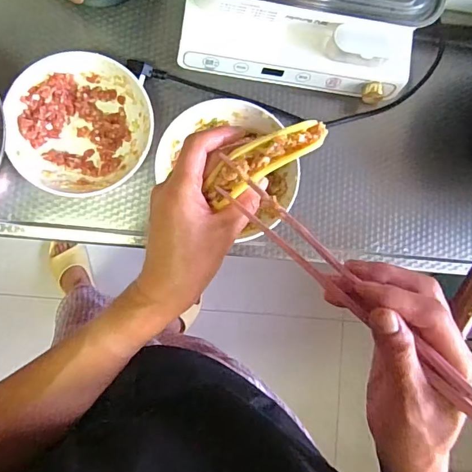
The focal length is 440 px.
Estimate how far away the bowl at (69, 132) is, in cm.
57.2
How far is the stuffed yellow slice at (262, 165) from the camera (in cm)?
33.5
